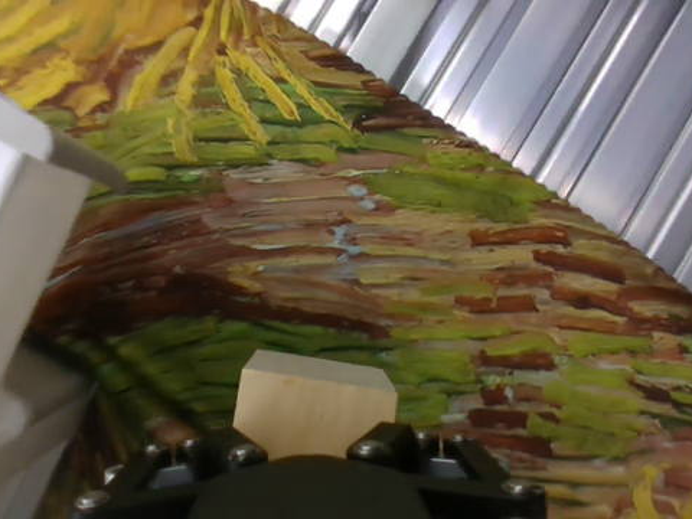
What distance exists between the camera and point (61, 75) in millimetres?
383

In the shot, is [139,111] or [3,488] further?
[139,111]

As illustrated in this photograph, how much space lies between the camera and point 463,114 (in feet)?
1.292

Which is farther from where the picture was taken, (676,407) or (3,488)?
(676,407)

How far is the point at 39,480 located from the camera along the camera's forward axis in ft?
1.194

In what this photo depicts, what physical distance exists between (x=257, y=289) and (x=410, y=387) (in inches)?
4.25

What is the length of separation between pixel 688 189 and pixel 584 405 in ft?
0.468

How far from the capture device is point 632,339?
0.392 metres

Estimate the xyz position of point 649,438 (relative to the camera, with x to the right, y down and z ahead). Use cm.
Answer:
(17.6, 10.4, 39.0)

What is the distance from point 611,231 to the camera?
392 millimetres

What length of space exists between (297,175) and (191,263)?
8.3cm

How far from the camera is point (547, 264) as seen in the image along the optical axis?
1.286 feet

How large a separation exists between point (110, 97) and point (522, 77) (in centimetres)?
24.7

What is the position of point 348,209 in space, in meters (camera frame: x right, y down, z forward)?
(0.001, -0.030, 0.389)

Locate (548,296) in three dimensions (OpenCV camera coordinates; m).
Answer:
(0.120, 0.022, 0.392)

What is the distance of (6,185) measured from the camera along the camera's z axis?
0.652ft

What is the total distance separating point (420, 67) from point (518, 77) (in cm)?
5.9

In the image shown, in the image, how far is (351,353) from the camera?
0.388 m

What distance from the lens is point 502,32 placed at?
39.6 centimetres

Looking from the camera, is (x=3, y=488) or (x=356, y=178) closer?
(x=3, y=488)

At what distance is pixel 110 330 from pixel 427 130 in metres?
0.222
